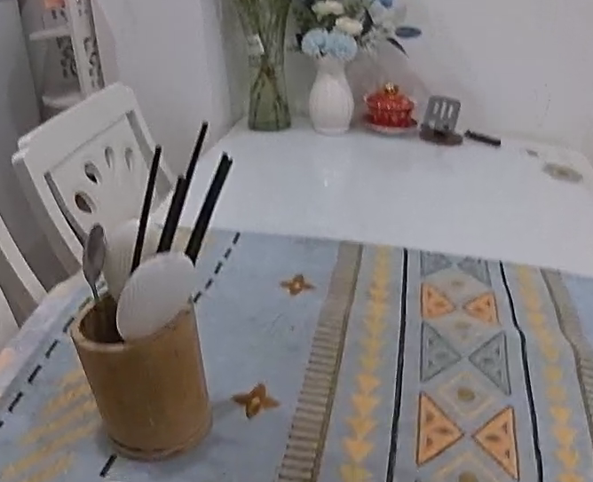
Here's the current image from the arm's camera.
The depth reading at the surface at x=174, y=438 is 0.41 m.
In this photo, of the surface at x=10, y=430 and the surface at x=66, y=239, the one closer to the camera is the surface at x=10, y=430.
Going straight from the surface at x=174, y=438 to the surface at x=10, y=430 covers 0.17 m.
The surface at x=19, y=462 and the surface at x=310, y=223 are 0.52 m apart.
